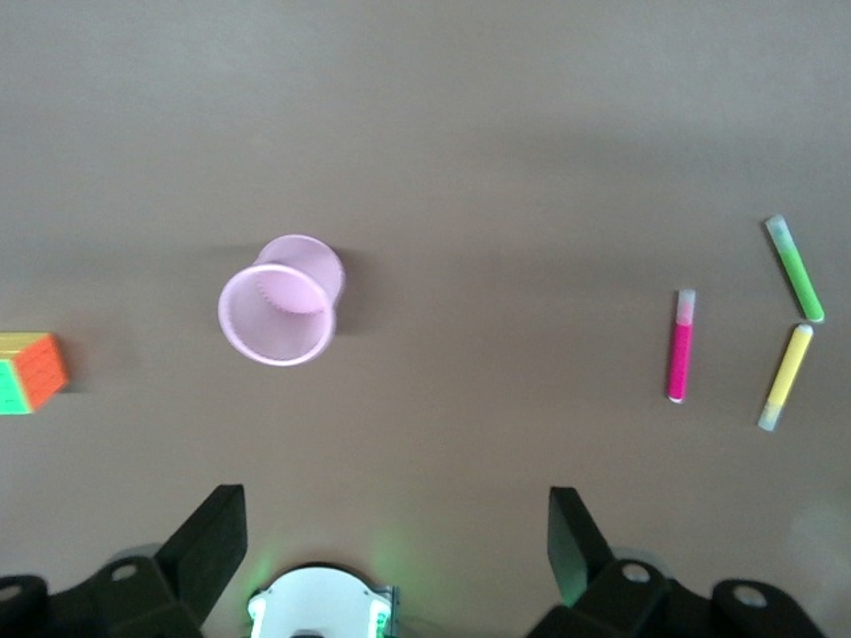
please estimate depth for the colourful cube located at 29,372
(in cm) Roughly 49 cm.
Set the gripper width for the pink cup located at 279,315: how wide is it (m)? It's about 0.09 m across.
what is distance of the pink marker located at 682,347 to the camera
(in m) 0.54 m or so.
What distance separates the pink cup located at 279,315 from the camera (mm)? The pink cup located at 279,315 sits about 499 mm away.
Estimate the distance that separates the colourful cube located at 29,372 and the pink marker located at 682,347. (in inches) It comes to 26 in.
